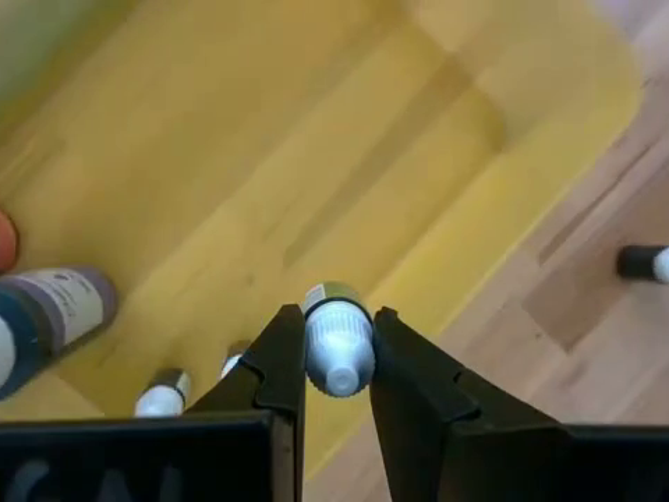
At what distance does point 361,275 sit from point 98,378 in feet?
0.43

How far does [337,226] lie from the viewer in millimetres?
214

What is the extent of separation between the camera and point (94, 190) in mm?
200

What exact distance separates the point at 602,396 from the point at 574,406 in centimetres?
1.6

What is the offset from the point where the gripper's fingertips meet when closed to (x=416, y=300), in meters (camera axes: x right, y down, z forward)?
(0.035, 0.004, 0.108)

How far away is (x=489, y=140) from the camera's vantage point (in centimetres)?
22.6

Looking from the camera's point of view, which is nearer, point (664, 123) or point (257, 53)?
point (257, 53)

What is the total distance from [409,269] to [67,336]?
0.487 feet

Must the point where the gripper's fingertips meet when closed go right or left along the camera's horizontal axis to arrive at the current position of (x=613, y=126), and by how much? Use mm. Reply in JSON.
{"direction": "right", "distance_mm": 95}

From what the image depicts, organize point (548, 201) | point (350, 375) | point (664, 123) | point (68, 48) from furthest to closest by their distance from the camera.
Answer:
1. point (664, 123)
2. point (68, 48)
3. point (548, 201)
4. point (350, 375)

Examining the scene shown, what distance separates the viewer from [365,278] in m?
0.22

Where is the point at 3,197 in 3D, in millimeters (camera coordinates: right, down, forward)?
(-148, -24, 192)

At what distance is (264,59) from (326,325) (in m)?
0.16

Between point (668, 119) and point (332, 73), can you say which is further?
point (668, 119)

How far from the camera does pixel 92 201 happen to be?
20.0cm

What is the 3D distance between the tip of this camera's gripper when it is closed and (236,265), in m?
0.11

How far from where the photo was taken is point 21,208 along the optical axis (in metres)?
0.19

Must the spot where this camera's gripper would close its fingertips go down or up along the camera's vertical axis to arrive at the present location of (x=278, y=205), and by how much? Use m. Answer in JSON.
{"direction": "up", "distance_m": 0.041}

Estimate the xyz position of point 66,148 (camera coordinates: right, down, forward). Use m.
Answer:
(-0.122, -0.047, 0.197)

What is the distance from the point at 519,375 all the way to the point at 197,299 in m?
0.17

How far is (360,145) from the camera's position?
21.5 cm

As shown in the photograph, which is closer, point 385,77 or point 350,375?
point 350,375

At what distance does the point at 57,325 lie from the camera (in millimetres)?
135

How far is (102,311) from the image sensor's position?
0.17 metres

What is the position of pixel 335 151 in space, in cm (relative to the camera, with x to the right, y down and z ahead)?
(0.0, -4.7, 21.3)

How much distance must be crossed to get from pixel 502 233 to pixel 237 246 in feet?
0.37

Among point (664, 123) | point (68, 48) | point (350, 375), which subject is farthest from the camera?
point (664, 123)
